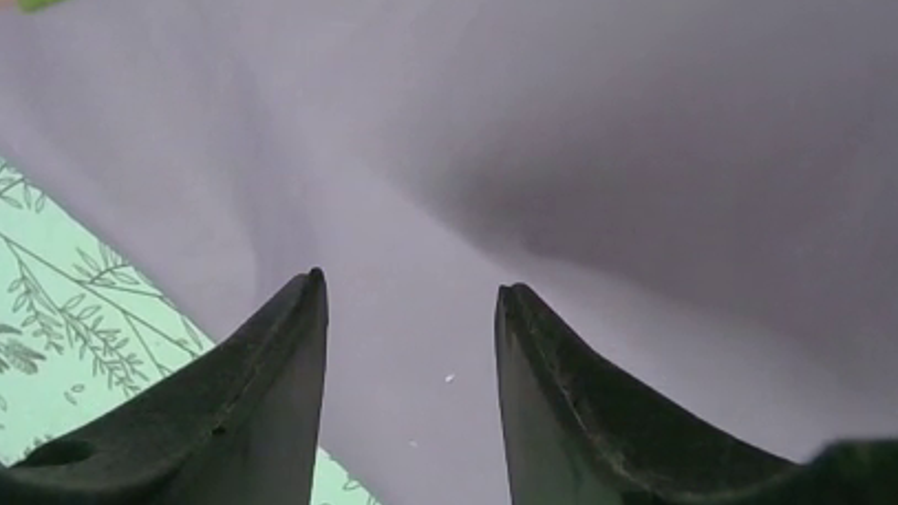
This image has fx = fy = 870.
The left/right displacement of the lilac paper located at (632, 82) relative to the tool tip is 4.0 cm to the right.
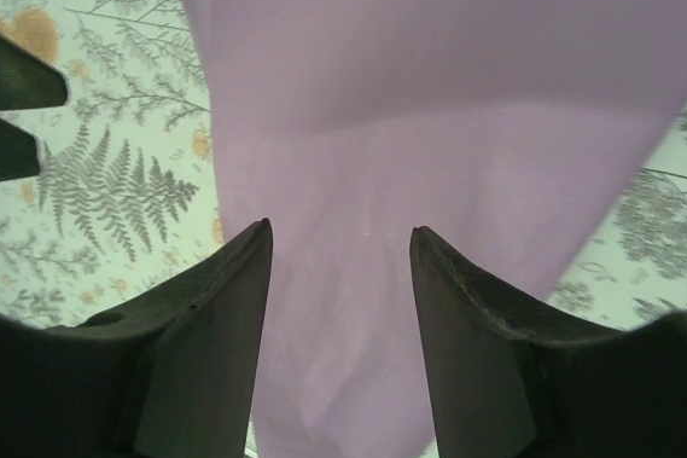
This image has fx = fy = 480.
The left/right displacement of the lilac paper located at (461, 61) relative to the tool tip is 5.8 cm to the right.
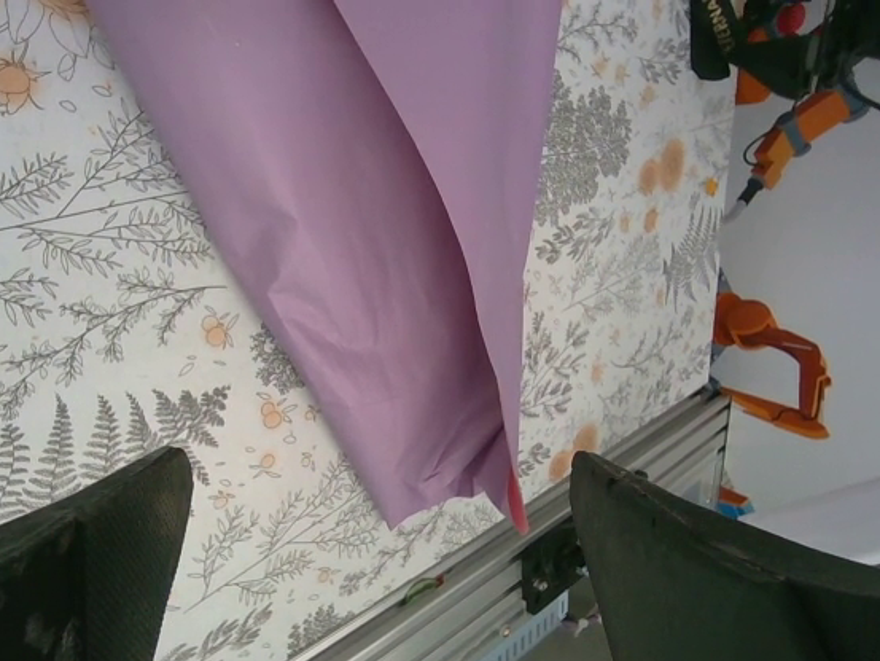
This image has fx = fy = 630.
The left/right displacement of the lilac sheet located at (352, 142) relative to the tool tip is 1.3 cm to the left.
